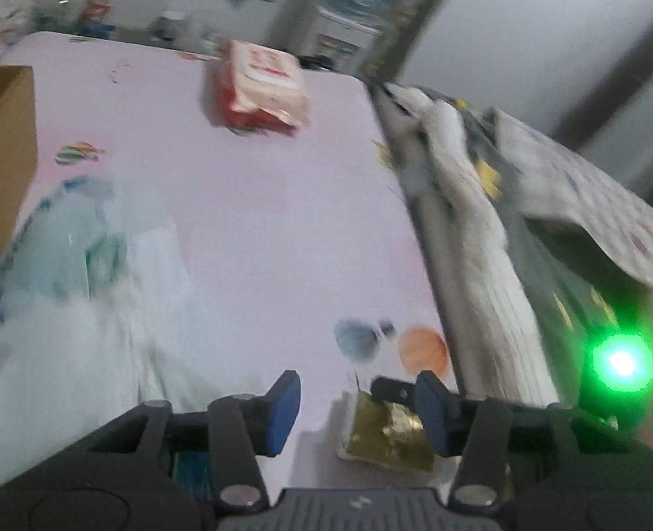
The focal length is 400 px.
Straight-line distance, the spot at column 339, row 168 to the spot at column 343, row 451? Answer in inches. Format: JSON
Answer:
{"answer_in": 13.2}
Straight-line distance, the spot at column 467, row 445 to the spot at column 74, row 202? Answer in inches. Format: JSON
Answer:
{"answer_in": 9.3}
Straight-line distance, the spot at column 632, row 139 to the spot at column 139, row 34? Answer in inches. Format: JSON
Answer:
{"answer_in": 117.4}
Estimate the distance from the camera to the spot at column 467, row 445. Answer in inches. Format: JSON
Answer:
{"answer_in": 2.8}
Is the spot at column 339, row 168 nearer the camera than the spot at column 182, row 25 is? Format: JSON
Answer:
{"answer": true}
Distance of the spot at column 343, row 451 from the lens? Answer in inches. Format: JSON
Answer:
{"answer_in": 10.8}
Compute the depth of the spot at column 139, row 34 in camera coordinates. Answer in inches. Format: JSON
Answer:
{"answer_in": 51.7}
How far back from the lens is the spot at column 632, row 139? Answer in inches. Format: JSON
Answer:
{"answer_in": 80.6}
